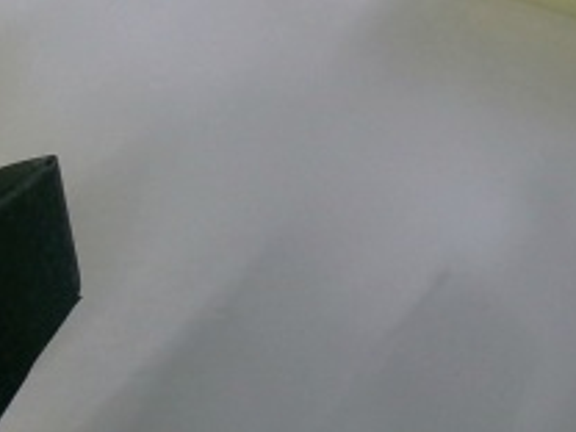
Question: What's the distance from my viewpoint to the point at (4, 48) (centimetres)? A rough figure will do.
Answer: about 17 centimetres

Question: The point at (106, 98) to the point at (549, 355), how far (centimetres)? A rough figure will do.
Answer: about 12 centimetres

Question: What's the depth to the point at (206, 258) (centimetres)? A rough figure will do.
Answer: about 13 centimetres

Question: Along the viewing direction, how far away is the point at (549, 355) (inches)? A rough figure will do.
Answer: about 5 inches

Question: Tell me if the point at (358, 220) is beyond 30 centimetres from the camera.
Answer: no

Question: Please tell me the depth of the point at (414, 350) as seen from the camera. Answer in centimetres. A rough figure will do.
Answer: about 12 centimetres

